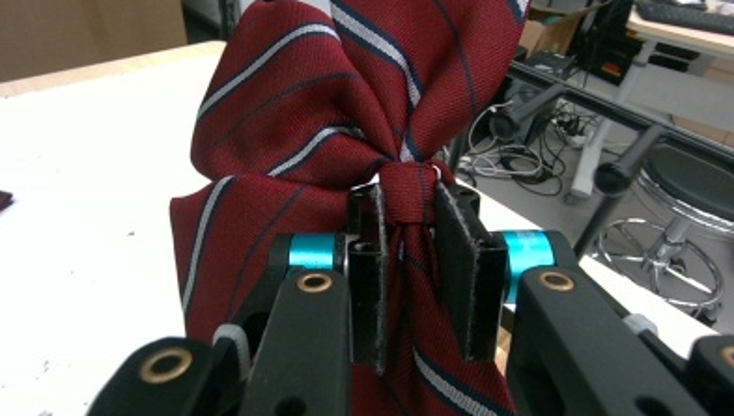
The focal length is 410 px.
Give an estimate of the distance between the surface at (105,165) and the surface at (533,366). (in mm) Digits only.
449
State how much farther from the camera the surface at (142,308) is than the surface at (533,366). (in mm) Digits only.
223
How far is the surface at (142,308) to the surface at (94,370), in mm? Digits only.
48
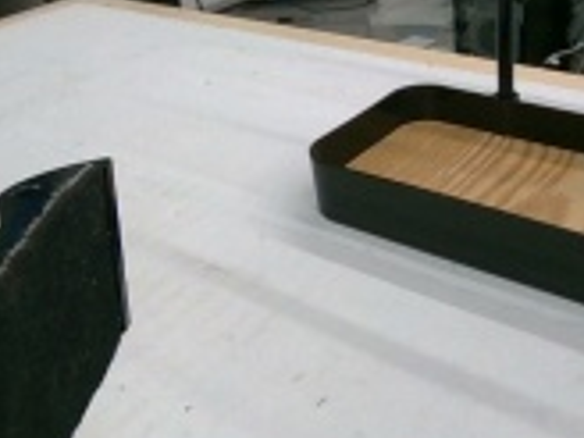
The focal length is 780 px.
Give an estimate of the distance between the surface at (176,375) and the surface at (361,436). (in mm) Digits only.
72
State how much farther from the camera the surface at (37,158) is than the surface at (176,375). (in mm) Digits only.
171
How far is the surface at (432,229) to the surface at (204,389), in mm? Digits only.
111
